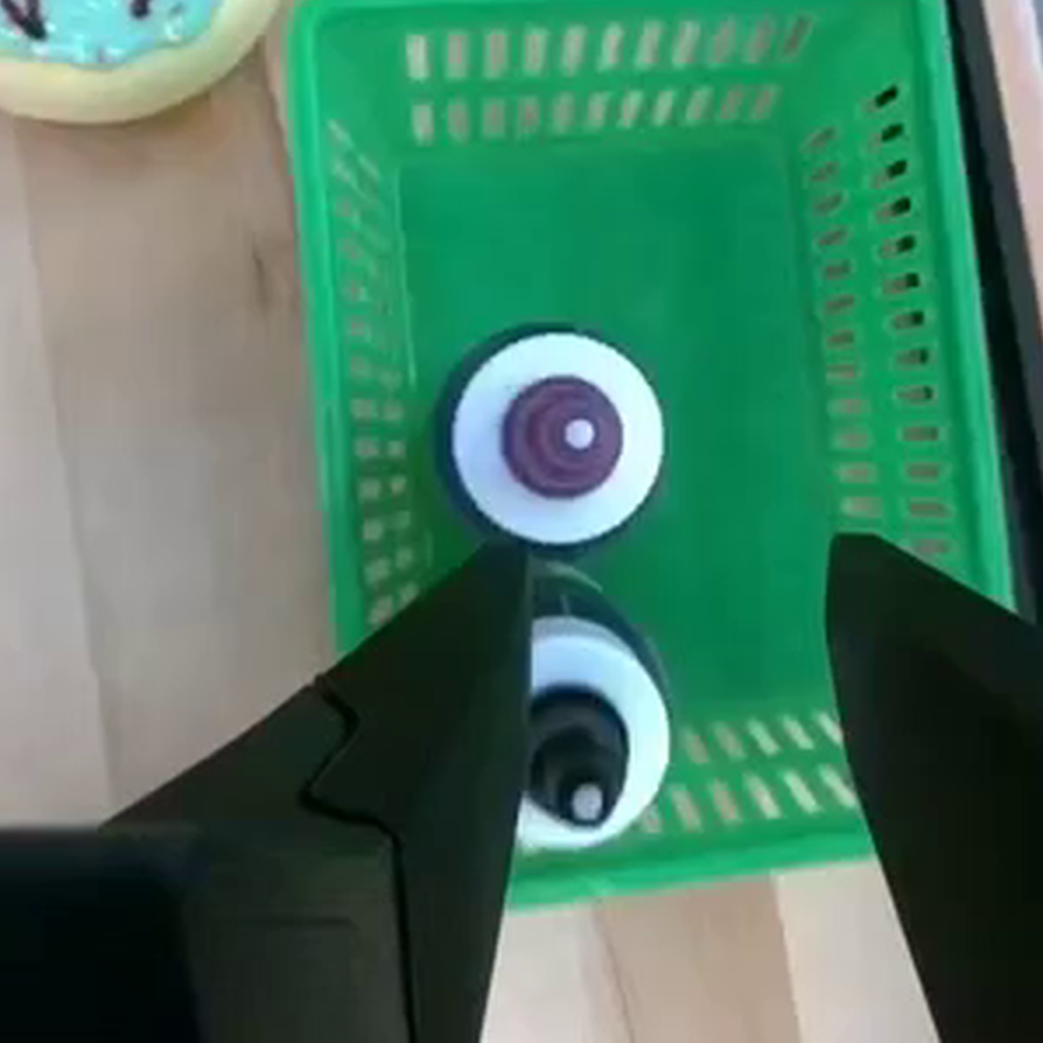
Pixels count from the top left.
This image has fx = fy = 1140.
How much jaw opening does the purple cap near column 558, row 428 require?
0.014 m

how far is it the green basket near column 621, row 152 to the purple cap near column 558, row 428
0.119 m

